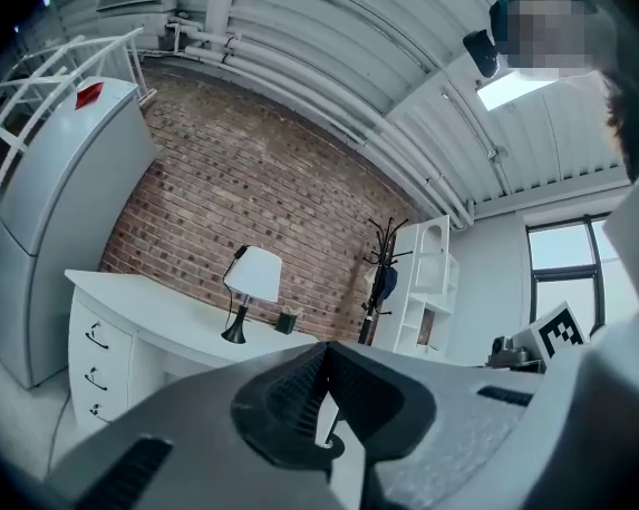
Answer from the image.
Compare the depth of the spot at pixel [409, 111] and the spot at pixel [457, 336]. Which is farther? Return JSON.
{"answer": "spot at pixel [457, 336]"}
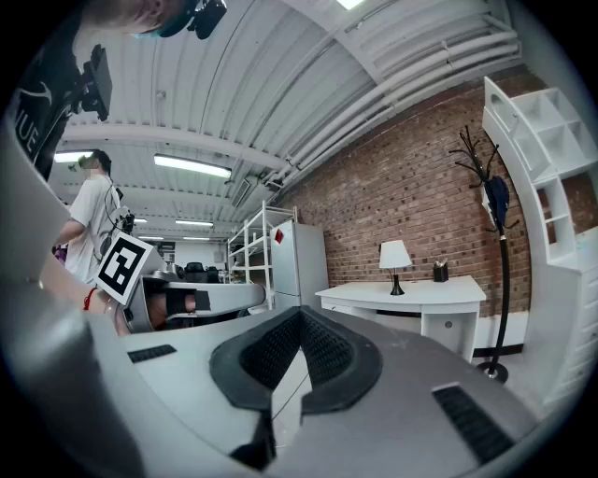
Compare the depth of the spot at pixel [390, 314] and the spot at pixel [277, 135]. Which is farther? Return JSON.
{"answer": "spot at pixel [277, 135]"}
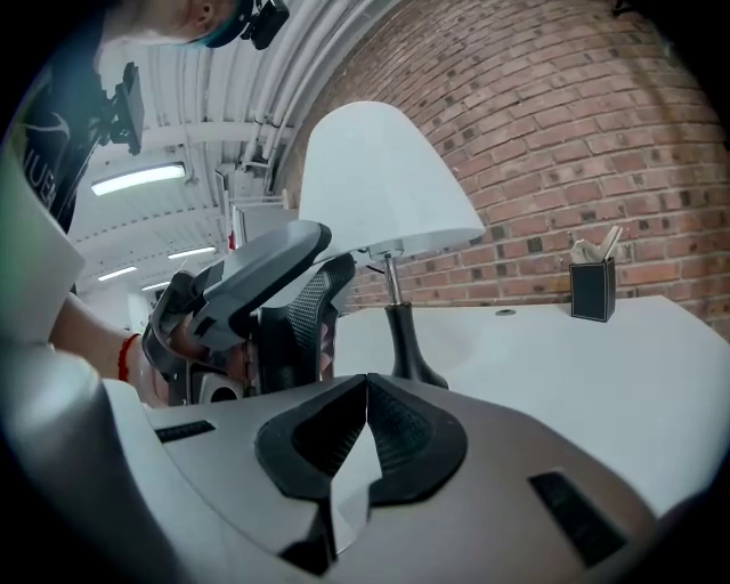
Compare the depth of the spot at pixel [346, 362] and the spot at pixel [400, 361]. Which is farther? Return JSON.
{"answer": "spot at pixel [346, 362]"}
